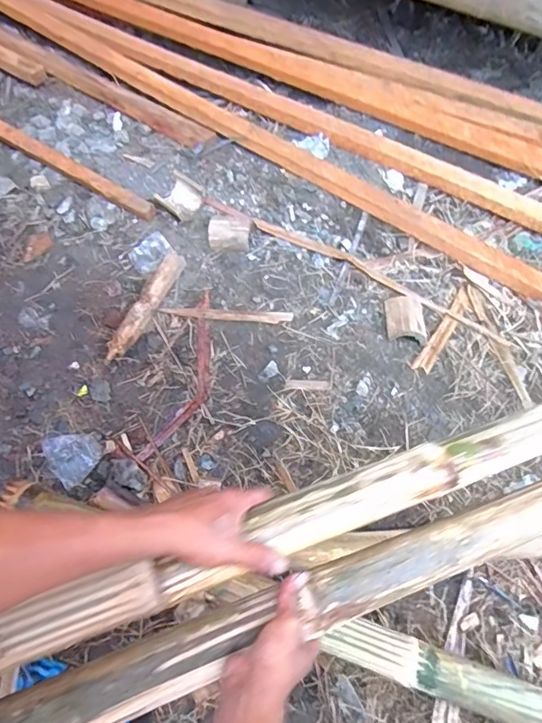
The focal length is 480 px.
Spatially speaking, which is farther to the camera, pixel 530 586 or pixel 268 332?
pixel 268 332

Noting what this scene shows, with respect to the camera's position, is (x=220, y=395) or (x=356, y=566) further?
(x=220, y=395)

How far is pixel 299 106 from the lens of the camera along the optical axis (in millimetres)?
1353

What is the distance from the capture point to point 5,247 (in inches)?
49.06

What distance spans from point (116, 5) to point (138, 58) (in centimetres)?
32.8

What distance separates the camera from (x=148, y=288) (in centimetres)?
115.9

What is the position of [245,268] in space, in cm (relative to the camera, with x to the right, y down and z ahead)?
(-6.4, -23.3, 121.0)

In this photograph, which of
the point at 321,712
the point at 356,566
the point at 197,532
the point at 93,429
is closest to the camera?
the point at 197,532

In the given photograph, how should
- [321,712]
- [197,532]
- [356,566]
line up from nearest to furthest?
[197,532], [356,566], [321,712]

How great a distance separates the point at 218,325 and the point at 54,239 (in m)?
0.507

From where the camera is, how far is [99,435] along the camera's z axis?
1.063 m

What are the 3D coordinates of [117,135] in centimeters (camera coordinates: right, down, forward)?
(-43.3, -63.7, 136.2)

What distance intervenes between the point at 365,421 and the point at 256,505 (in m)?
0.575

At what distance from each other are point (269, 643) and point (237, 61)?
1495 millimetres

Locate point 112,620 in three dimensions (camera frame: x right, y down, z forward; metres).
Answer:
(-0.144, 0.235, 0.439)

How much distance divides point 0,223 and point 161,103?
1.787 feet

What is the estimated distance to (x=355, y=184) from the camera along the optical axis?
49.83 inches

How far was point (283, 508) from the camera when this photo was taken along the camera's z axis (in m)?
0.495

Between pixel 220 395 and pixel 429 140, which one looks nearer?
pixel 220 395

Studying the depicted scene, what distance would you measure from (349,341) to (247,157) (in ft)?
1.984

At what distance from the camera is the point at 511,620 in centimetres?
88.3

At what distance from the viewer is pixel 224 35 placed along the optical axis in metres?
1.426

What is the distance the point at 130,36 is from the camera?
58.74 inches
